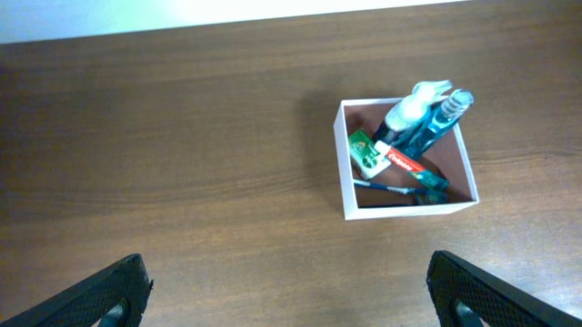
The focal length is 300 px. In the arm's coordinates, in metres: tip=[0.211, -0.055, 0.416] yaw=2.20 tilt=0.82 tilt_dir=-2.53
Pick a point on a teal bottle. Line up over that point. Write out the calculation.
Teal bottle: at (447, 113)
Spot straight below the gripper: (288, 275)
Gap right in the image ≈ 0.232 m
Gap up in the image ≈ 0.222 m
Image right, in the arm's axes = (cos(yaw), sin(yaw)) = (cos(2.20), sin(2.20)) = (-0.589, 0.808)
Image up, in the arm's axes = (-sin(yaw), cos(yaw)) = (-0.808, -0.589)
Move = gap right · image right + gap up · image up = 0.232 · (-0.589, 0.808) + 0.222 · (-0.808, -0.589) = (-0.316, 0.057) m
Target = tip + move = (0.211, -0.055) + (-0.316, 0.057) = (-0.105, 0.002) m
Length of the move = √((-0.316)² + 0.057²) = 0.321 m
Lined up to begin with (within 0.02 m)? 0.321 ≥ 0.02, so no
